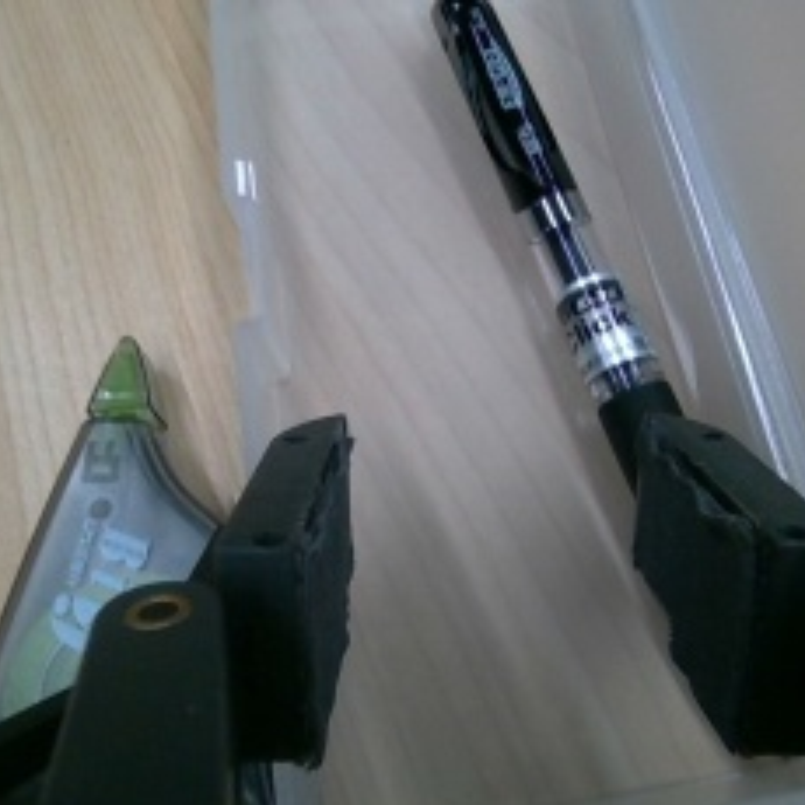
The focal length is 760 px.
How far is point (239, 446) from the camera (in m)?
0.12
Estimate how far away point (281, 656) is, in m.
0.07
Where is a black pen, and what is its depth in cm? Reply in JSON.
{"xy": [617, 365], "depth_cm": 9.9}
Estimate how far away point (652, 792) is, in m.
0.11
